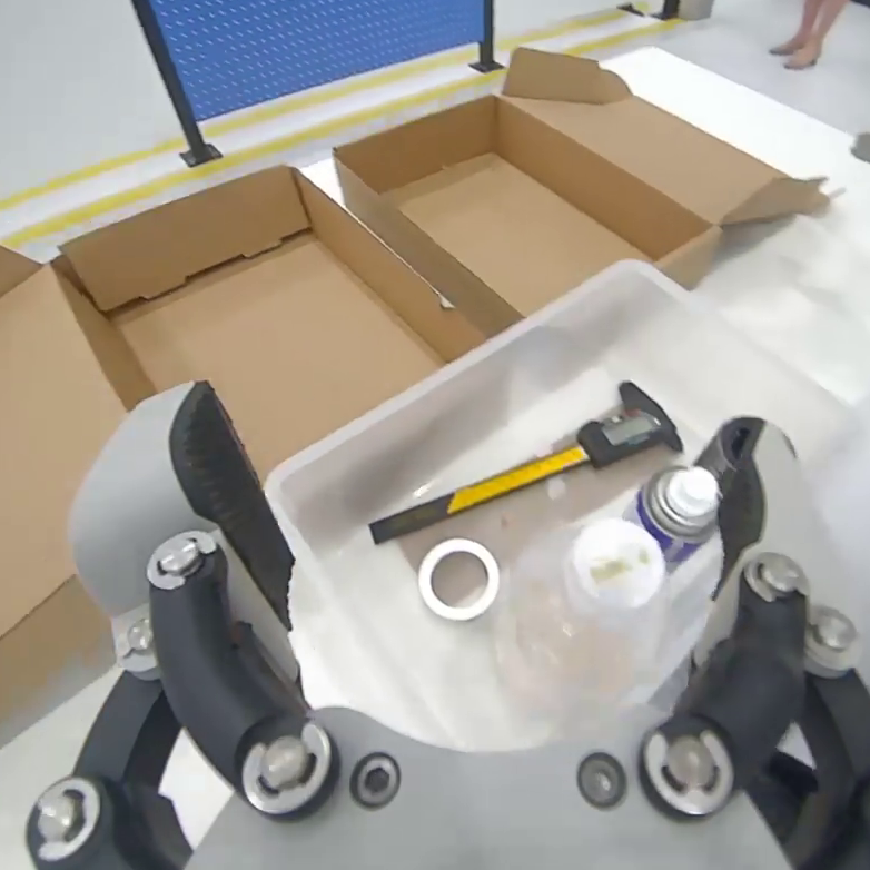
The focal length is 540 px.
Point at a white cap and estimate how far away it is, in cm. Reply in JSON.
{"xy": [616, 561], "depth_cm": 16.5}
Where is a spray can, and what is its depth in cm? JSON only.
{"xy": [675, 504], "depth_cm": 26.6}
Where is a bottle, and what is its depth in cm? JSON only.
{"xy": [582, 614], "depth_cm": 17.5}
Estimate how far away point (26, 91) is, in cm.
162.5
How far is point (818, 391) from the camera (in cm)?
32.3
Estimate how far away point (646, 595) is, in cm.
16.3
